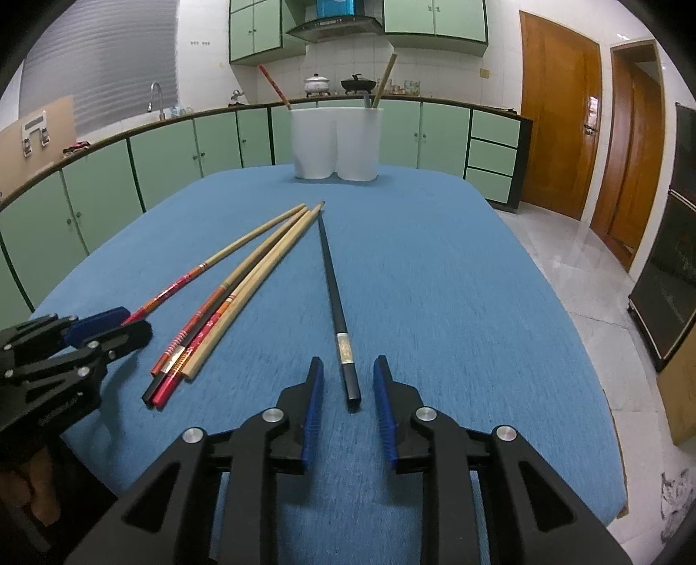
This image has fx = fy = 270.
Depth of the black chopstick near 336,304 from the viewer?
about 16.5 cm
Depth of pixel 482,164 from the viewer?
about 163.3 cm
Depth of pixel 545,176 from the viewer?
about 185.1 cm
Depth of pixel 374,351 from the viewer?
about 14.2 cm
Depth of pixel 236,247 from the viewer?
about 23.3 cm
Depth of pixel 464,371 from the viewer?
about 12.8 cm
